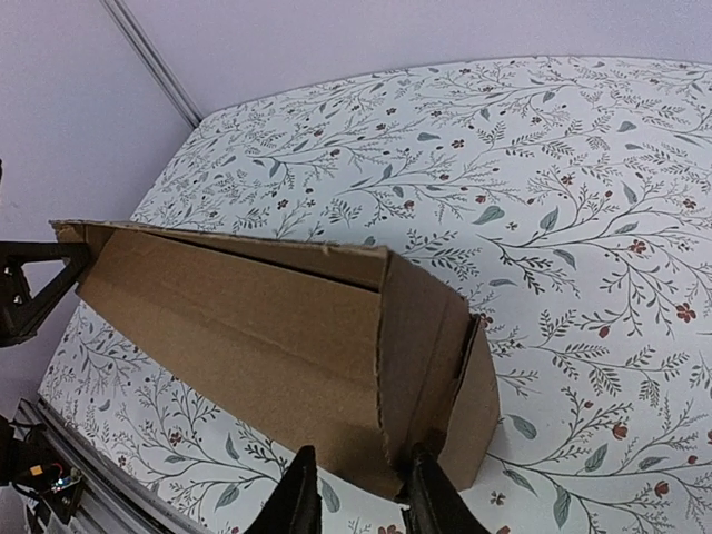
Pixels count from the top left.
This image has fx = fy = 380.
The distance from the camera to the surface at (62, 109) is twenty-one inches.
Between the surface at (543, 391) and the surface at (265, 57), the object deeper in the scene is the surface at (265, 57).
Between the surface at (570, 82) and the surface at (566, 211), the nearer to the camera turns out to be the surface at (566, 211).
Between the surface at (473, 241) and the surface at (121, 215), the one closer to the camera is the surface at (473, 241).
